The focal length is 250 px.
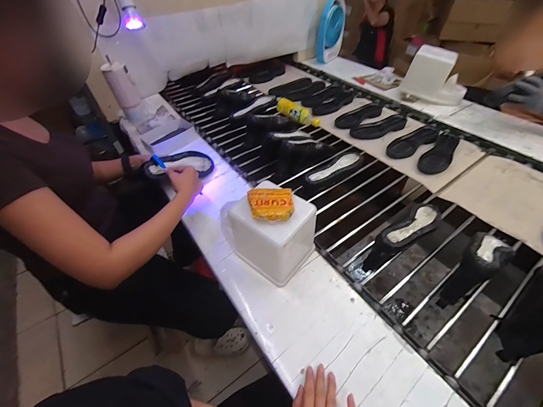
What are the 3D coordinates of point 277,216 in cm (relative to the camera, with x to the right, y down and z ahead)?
(1.1, 2.4, 48.9)

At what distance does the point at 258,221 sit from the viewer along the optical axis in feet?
1.638

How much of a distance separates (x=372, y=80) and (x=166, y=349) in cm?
167.2

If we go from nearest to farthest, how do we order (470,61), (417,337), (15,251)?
(15,251)
(417,337)
(470,61)

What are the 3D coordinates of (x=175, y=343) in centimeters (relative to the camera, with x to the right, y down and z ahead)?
(-46.8, 68.0, 123.0)

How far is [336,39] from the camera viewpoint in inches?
58.42

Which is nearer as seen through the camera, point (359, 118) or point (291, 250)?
point (291, 250)

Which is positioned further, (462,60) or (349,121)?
(462,60)

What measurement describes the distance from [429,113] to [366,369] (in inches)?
41.92

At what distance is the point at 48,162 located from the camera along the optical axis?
632 mm

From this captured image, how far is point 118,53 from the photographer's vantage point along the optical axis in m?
0.971

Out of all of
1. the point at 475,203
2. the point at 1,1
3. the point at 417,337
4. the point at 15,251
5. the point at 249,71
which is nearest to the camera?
the point at 1,1

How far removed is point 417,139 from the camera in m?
0.971

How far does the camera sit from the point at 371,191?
824 mm

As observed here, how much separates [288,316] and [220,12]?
50.88 inches

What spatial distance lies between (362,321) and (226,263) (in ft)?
1.095

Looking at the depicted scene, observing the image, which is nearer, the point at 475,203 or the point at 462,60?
the point at 475,203

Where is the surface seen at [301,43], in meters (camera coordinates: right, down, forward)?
(0.173, -0.932, 1.471)

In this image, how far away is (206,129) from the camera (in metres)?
1.131

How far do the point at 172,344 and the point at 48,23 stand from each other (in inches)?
50.05

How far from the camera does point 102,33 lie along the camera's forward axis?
0.899m

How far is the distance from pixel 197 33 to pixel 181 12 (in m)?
0.091

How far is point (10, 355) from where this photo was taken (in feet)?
4.364
